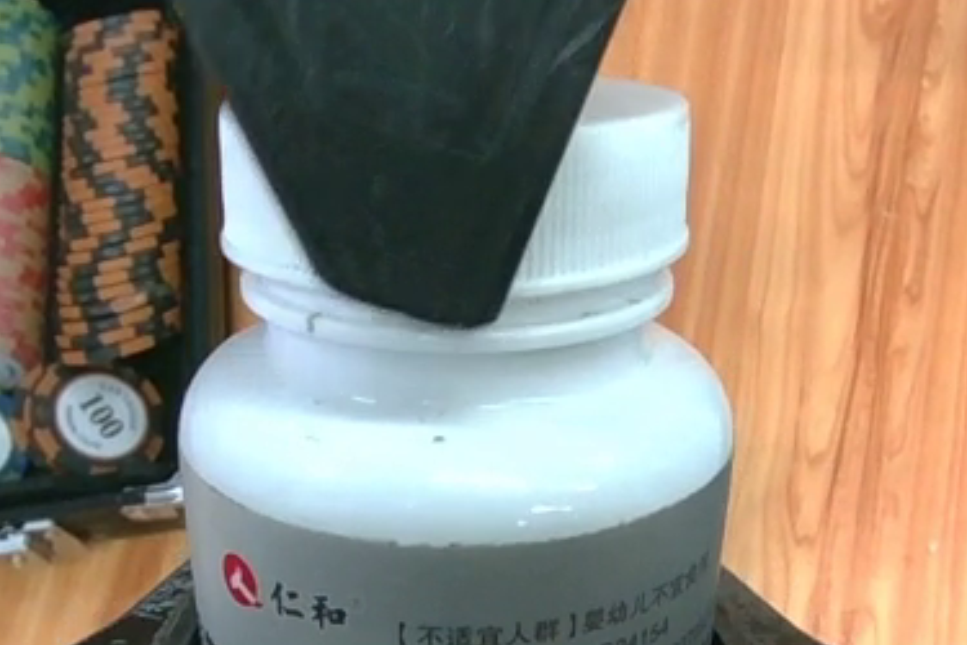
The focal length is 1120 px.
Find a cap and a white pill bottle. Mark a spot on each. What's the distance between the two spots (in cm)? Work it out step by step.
Cap: pixel (609, 236), depth ~ 7.9 cm
White pill bottle: pixel (457, 481), depth ~ 8.0 cm
Offset across the image ~ 2.0 cm
Depth offset = 8.0 - 7.9 = 0.1 cm
Total distance = sqrt(offset across the image**2 + depth offset**2) = sqrt(2.0**2 + 0.1**2) = 2.0 cm
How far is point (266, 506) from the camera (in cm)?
8.3
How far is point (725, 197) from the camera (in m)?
0.36
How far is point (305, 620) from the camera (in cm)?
8.5
